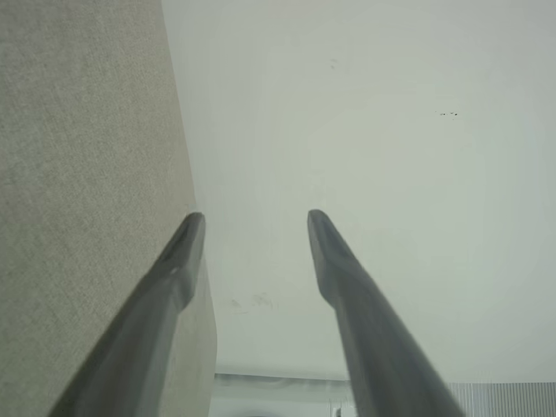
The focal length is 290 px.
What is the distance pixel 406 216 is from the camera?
760mm

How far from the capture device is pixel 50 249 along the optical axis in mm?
158

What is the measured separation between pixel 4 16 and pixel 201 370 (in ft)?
1.71

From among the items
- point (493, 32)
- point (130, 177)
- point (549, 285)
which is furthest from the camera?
point (549, 285)

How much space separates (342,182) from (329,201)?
6.2 cm

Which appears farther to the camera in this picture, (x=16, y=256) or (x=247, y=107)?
(x=247, y=107)

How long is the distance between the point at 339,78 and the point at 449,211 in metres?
0.47

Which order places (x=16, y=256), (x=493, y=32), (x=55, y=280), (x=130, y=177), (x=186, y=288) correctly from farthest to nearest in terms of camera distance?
(x=493, y=32) > (x=130, y=177) > (x=55, y=280) > (x=16, y=256) > (x=186, y=288)

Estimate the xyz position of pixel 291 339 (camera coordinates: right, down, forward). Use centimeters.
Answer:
(4.9, 49.2, 108.1)

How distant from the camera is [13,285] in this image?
137 mm

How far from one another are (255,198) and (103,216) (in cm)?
51.9

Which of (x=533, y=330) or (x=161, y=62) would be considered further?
(x=533, y=330)

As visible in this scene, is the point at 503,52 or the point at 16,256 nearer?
the point at 16,256

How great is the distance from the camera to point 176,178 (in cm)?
35.6

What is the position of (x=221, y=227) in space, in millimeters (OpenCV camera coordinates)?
(-155, 51, 769)

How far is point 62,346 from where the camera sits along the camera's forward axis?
172 mm

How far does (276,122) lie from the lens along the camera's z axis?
60.7cm

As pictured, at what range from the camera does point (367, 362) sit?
6.3 cm

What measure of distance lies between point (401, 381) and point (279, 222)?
0.71 m

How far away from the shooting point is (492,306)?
980mm

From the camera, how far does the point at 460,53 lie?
53.5 cm

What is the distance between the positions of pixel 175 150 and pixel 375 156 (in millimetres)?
470

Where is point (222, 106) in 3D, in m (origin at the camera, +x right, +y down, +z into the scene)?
(-0.118, -0.214, 0.586)
